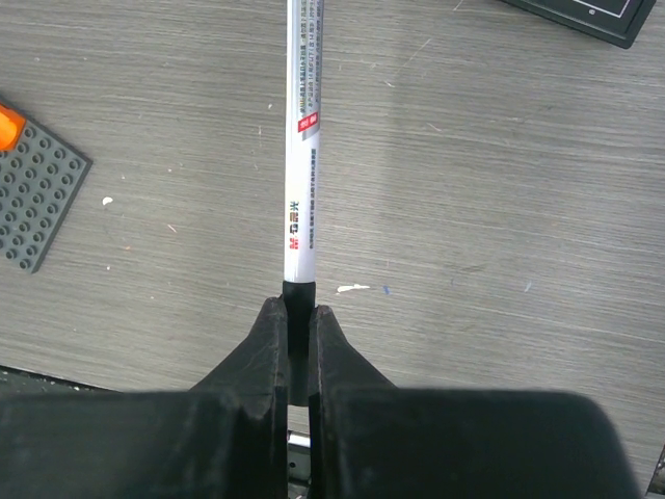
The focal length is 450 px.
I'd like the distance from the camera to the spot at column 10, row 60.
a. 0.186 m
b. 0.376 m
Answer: b.
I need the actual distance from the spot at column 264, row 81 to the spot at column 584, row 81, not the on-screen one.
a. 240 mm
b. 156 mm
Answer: a.
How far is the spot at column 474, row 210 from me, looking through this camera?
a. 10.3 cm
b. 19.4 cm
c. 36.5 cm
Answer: c.
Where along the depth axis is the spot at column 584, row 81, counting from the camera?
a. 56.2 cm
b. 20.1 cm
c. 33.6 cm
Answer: c.
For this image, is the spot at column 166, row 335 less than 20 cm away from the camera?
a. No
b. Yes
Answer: a.
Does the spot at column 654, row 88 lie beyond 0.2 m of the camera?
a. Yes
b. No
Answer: a.
